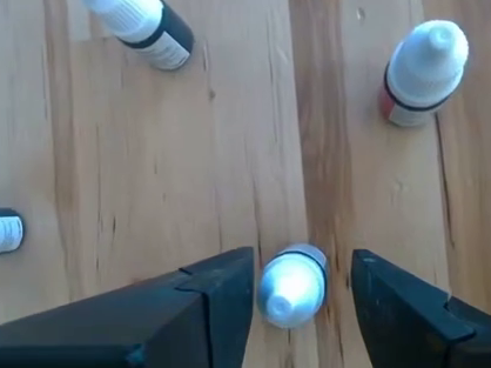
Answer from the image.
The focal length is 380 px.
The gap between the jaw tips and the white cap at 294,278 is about 9 millimeters.
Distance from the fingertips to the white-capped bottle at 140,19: 87 millimeters.
